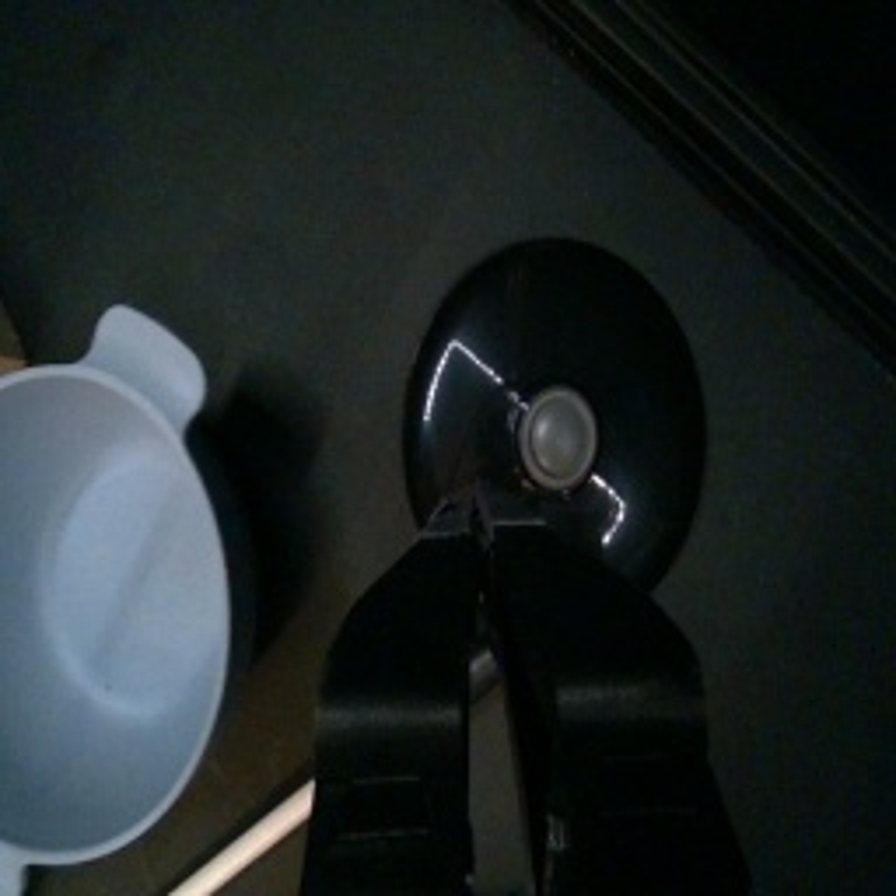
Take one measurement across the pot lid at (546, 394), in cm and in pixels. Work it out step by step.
Real span: about 11.3 cm
Opposite edges: (419, 359), (703, 438)
Apparent span = sqrt((703 - 419)^2 + (438 - 359)^2) = 295 px
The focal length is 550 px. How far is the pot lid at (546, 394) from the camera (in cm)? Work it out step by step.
Distance = focal length * real span / apparent span = 550 * 11.3 / 295 = 21.1 cm
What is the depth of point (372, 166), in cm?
22.1
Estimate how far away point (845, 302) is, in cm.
20.7
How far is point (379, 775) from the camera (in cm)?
7.1
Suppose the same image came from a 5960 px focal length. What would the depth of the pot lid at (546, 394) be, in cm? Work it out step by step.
Distance = focal length * real span / apparent span = 5960 * 11.3 / 295 = 228.3 cm
